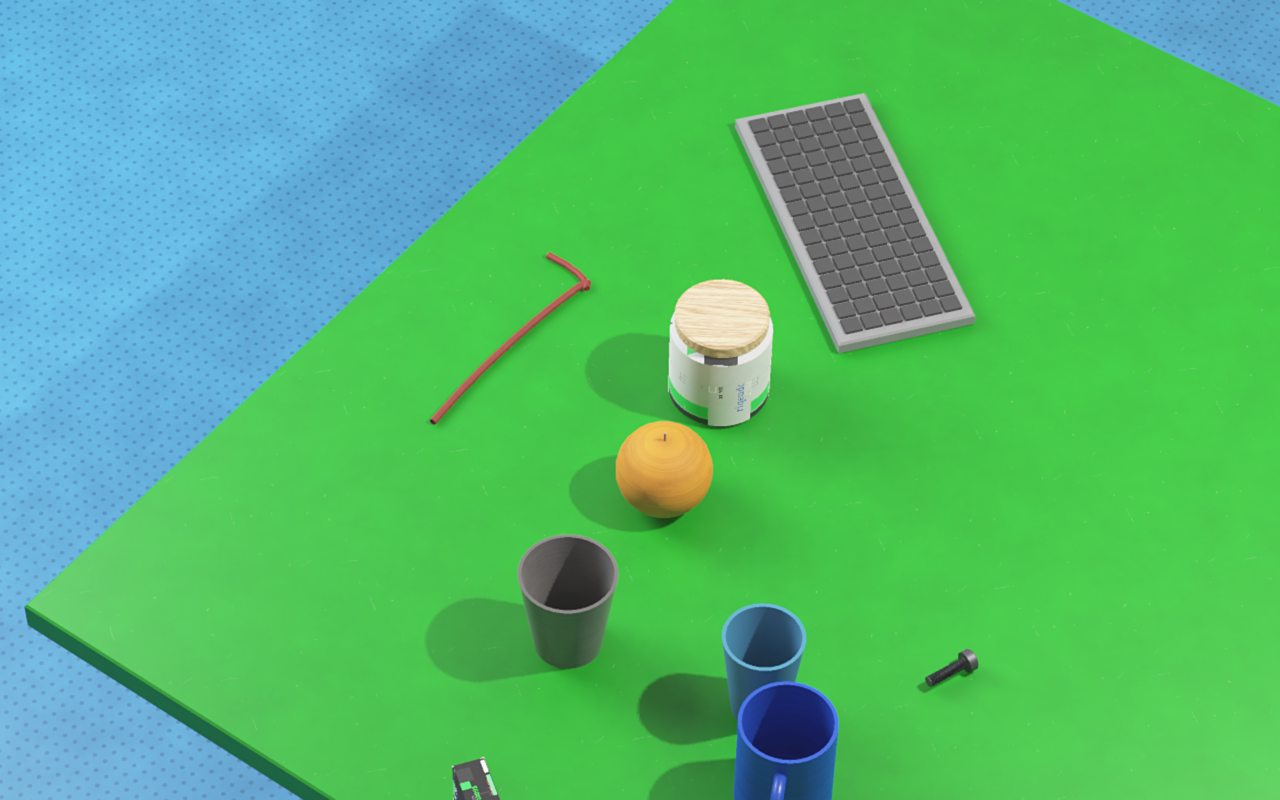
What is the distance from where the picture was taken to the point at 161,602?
3.022 meters

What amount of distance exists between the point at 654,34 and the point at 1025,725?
0.879 m

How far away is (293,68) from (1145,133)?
129.5 centimetres

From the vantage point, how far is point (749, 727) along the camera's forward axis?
2873 mm

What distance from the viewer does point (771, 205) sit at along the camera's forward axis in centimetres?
333.6

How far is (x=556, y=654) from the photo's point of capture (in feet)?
9.727

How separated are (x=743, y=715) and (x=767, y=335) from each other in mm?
410

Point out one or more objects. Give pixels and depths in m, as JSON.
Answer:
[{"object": "keyboard", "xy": [854, 223], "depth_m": 3.303}, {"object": "bolt", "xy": [955, 667], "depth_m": 2.972}]

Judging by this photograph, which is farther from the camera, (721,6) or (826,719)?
(721,6)

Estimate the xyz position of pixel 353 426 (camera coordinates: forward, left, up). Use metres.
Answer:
(3.154, 0.252, -0.023)

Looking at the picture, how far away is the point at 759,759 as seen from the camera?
2.811 meters

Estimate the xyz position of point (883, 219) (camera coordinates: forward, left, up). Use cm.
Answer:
(330.7, -22.5, 16.6)

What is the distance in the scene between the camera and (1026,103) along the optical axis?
3435 millimetres

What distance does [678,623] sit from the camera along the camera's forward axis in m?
3.015

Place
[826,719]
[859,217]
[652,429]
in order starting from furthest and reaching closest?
[859,217], [652,429], [826,719]

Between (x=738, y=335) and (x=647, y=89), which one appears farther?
(x=647, y=89)

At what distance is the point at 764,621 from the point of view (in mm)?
2922

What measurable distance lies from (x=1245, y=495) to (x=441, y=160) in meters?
1.398
